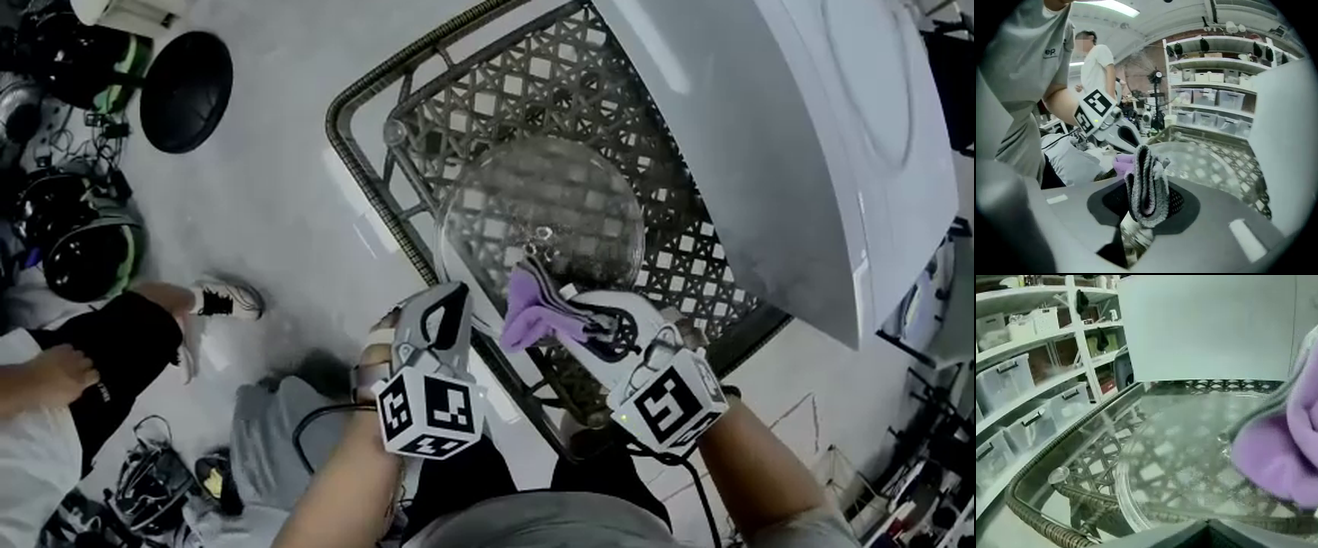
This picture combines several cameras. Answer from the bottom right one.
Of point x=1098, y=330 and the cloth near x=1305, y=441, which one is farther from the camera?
point x=1098, y=330
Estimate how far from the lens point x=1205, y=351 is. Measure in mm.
332 millimetres
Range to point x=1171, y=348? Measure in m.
0.368 metres
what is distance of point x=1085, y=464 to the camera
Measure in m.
0.225 metres
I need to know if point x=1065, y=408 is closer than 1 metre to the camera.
no
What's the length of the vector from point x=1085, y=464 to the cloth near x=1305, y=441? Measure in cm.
24.1 centimetres
